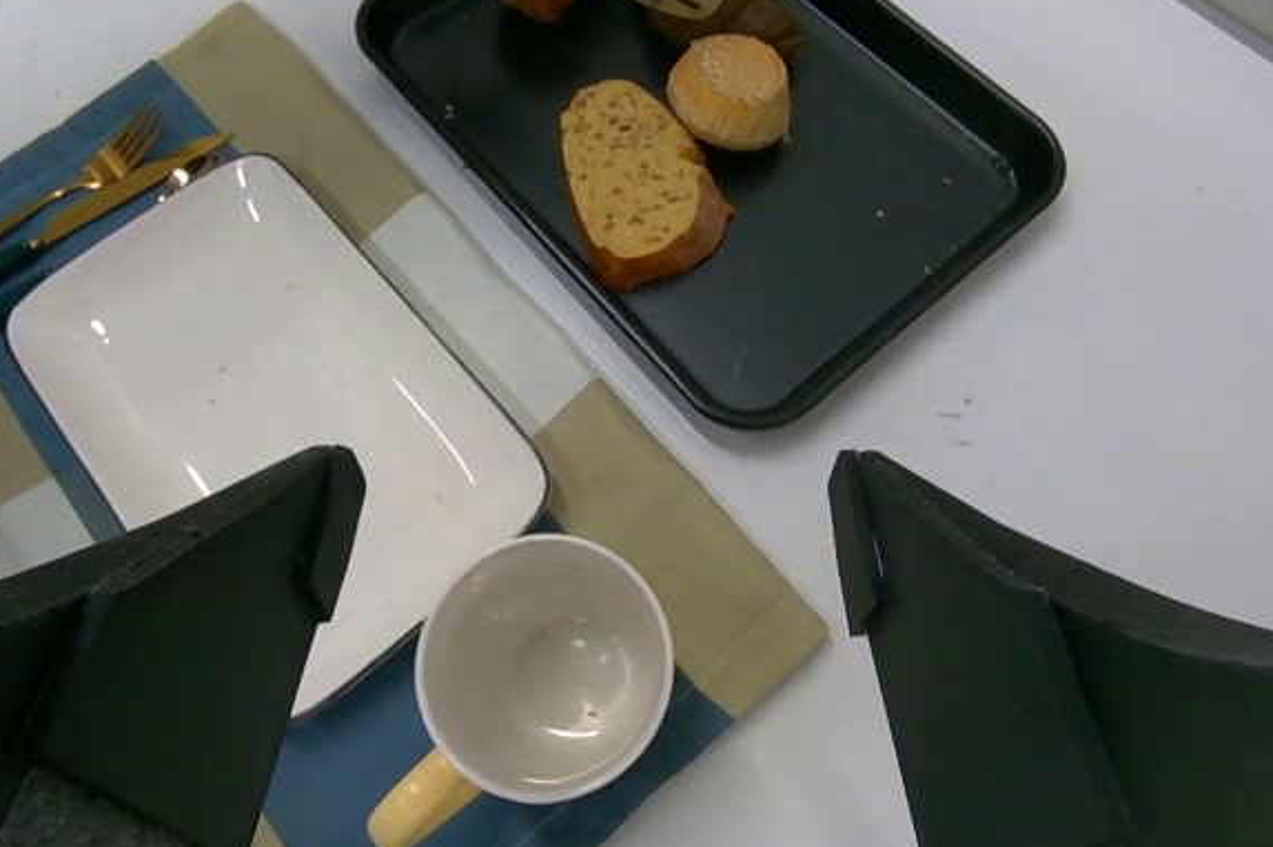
The cup at (546, 668) or the black tray at (892, 187), which one's closer?
The cup.
Say the depth of the round roll at (728, 87).
About 432 mm.
I'd like the distance from the camera to the bread at (750, 5).
About 471 mm.
50 mm: is the round roll at (728, 87) wider than that?
Yes.
